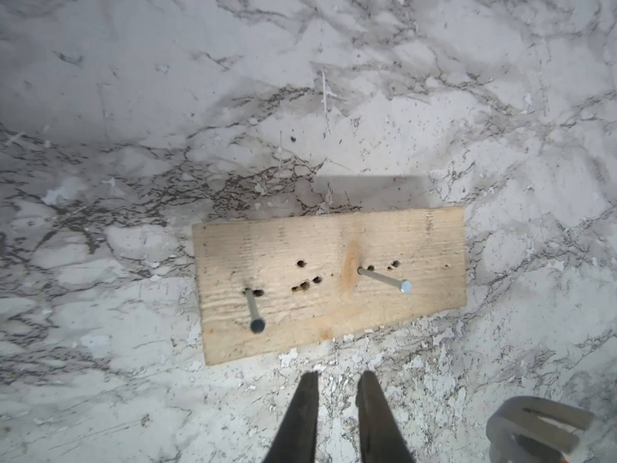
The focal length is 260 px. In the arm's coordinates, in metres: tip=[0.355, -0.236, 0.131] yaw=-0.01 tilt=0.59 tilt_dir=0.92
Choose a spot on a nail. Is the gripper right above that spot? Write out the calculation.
Nail: at (361, 271)
Spot straight below the gripper: (288, 318)
Offset right in the picture ≈ 0.051 m
Offset up in the picture ≈ 0.027 m
Picture right, in the arm's axes = (cos(yaw), sin(yaw)) = (cos(-0.01), sin(-0.01)) = (1.000, -0.010)
Picture up, in the arm's axes = (-sin(yaw), cos(yaw)) = (0.010, 1.000)
Move = offset right × picture right + offset up × picture up = 0.051 × (1.000, -0.010) + 0.027 × (0.010, 1.000) = (0.051, 0.026) m
New position = tip + move = (0.355, -0.236) + (0.051, 0.026) = (0.406, -0.210) m
Distance to move = √(0.051² + 0.026²) = 0.057 m
Lined up (within 0.02 m)? 0.057 ≥ 0.02, so no
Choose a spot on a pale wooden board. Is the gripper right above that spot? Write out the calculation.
Pale wooden board: at (248, 253)
Spot straight below the gripper: (288, 318)
Offset right in the picture ≈ -0.024 m
Offset up in the picture ≈ 0.040 m
Picture right, in the arm's axes = (cos(yaw), sin(yaw)) = (cos(-0.01), sin(-0.01)) = (1.000, -0.010)
Picture up, in the arm's axes = (-sin(yaw), cos(yaw)) = (0.010, 1.000)
Move = offset right × picture right + offset up × picture up = -0.024 × (1.000, -0.010) + 0.040 × (0.010, 1.000) = (-0.024, 0.040) m
New position = tip + move = (0.355, -0.236) + (-0.024, 0.040) = (0.331, -0.196) m
Distance to move = √((-0.024)² + 0.040²) = 0.047 m
Lined up (within 0.02 m)? 0.047 ≥ 0.02, so no
